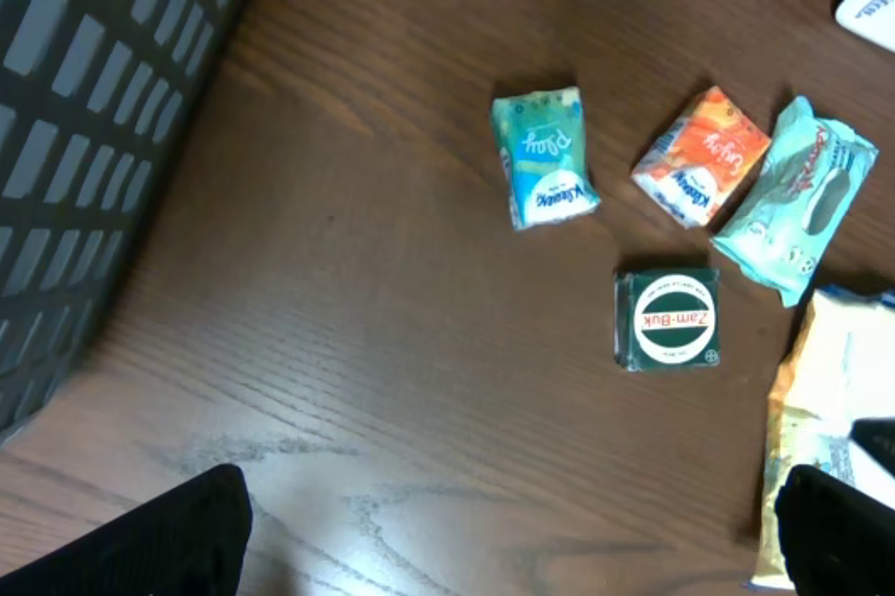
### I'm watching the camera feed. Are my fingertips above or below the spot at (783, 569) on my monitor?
above

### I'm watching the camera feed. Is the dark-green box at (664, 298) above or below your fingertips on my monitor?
above

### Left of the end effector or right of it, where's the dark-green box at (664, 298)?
right

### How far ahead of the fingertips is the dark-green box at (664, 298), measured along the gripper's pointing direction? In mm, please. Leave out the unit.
237

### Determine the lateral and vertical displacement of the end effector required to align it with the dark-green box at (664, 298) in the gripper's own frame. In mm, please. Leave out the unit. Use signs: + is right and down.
96, 73

